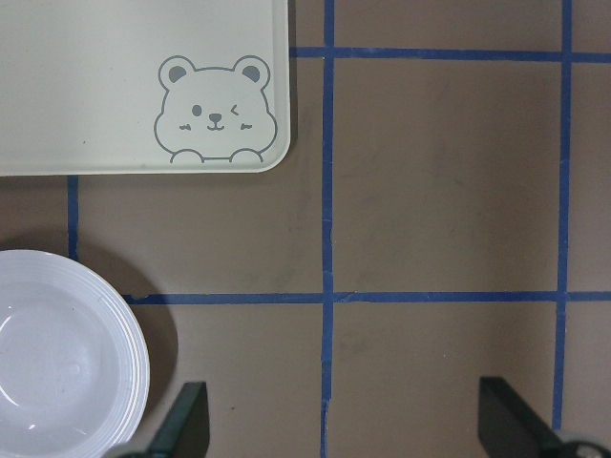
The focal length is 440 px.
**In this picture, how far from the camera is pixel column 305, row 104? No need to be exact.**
That's 0.43 m.

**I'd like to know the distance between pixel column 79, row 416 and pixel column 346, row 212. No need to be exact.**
I get 0.32 m.

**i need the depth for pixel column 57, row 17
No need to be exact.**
The depth is 0.41 m.

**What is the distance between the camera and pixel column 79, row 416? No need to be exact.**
The depth is 0.42 m.

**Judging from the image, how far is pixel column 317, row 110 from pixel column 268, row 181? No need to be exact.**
That's roughly 0.08 m.

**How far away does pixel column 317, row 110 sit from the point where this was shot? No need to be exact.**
0.43 m.

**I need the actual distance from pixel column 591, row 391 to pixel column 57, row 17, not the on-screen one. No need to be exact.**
The distance is about 0.64 m.

